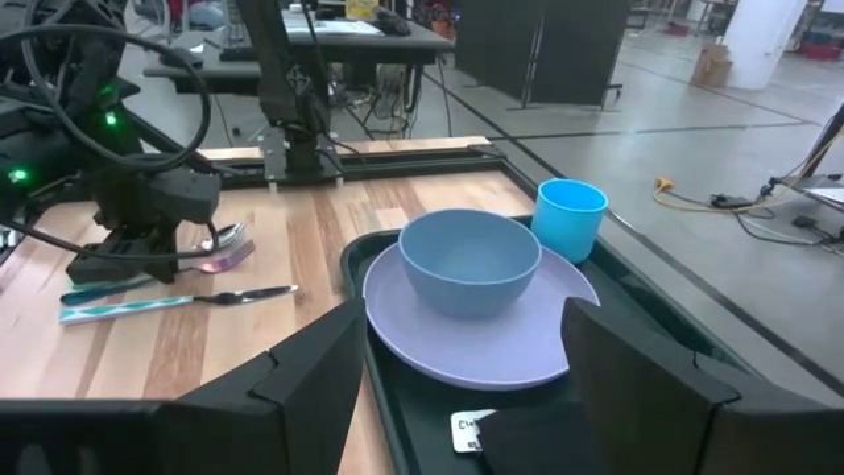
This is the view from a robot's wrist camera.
Of the white tag near (464,429) and the bowl near (470,251), the more distant from the viewpoint is the bowl.
Relative to the camera, the black napkin near (537,440) sits at a depth of 344 mm.
